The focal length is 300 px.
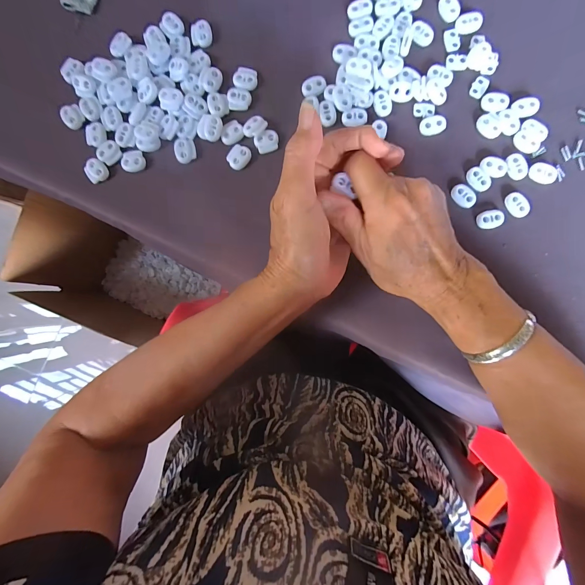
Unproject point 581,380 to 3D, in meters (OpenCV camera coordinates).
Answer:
(0.202, 0.062, 0.209)

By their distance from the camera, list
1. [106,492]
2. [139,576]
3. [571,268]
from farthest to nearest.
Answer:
[571,268] > [106,492] > [139,576]

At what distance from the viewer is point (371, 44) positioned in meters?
0.270

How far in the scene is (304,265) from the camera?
19.9 cm

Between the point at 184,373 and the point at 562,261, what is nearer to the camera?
the point at 184,373

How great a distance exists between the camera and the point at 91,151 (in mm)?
282

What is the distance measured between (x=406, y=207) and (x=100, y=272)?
0.777m

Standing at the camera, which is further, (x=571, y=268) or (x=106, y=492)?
(x=571, y=268)

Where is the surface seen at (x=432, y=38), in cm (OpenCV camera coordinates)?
(12.6, -22.7, 26.8)

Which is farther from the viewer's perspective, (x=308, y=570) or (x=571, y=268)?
(x=571, y=268)

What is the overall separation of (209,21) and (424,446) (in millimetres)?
458

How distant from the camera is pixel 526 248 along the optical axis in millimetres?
268

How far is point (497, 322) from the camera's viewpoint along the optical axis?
21.4 centimetres

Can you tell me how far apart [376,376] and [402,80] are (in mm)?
303

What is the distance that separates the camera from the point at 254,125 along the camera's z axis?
272mm

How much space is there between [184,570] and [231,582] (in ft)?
0.096

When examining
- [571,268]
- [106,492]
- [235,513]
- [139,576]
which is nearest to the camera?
[139,576]

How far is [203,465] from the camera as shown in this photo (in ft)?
0.879

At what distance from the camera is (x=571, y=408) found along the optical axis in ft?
0.678

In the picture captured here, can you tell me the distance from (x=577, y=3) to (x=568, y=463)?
0.395 m

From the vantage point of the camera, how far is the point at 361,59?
26.4 cm

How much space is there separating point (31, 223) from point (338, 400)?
0.629m

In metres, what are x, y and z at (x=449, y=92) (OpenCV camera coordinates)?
(0.141, -0.180, 0.269)
